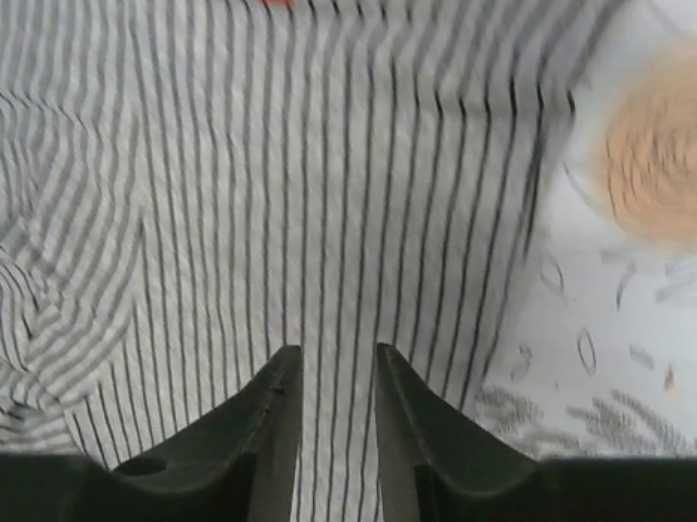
range to pixel (76, 12): 18.1 cm
range to pixel (480, 194): 15.6 cm
range to pixel (487, 446): 8.2 cm
range to pixel (9, 321): 24.9 cm
